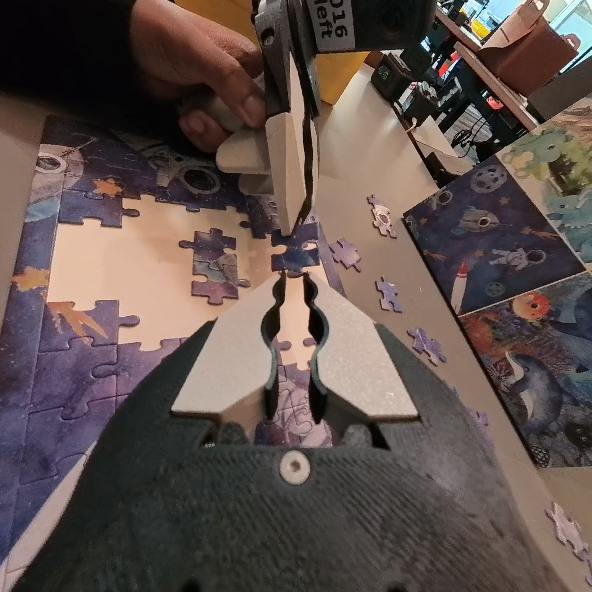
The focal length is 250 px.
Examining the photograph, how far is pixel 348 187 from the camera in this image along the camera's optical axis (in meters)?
0.32

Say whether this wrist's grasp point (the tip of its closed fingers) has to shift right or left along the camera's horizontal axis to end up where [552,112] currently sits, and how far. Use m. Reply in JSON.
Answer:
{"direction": "right", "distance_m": 0.279}

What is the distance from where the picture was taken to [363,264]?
261mm

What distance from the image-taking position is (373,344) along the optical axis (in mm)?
85

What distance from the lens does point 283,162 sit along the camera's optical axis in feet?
0.47

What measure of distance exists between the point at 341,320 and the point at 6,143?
238 millimetres

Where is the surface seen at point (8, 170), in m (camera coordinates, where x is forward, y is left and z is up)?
(0.152, 0.176, 0.077)

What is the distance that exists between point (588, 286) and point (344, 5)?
30.1 cm

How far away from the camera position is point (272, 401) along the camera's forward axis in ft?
0.24

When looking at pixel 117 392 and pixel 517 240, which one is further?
pixel 517 240

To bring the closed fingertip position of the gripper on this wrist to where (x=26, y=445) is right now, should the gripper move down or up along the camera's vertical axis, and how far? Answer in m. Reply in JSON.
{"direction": "down", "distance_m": 0.078}

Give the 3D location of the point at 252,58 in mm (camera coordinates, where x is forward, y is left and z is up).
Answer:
(170, 30, 162)

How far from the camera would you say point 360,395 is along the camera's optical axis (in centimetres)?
6.8

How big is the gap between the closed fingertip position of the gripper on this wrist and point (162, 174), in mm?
144

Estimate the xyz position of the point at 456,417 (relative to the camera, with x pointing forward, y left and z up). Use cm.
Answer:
(6.3, -4.1, -3.1)

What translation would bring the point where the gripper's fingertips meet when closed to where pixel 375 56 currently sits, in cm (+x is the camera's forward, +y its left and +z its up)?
(45.0, -19.3, 56.7)

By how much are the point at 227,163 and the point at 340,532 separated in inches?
7.10

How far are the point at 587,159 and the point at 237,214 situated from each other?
0.33 meters

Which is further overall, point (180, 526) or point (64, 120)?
point (64, 120)

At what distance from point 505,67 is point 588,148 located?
6.918ft

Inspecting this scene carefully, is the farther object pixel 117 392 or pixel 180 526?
pixel 117 392

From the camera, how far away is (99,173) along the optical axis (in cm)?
17.7

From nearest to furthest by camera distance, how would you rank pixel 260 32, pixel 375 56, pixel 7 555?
pixel 7 555, pixel 260 32, pixel 375 56

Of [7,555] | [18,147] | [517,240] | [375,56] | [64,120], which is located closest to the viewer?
[7,555]

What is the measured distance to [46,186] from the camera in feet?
0.52

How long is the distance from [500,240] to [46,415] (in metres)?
0.38

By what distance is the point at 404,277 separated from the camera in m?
0.28
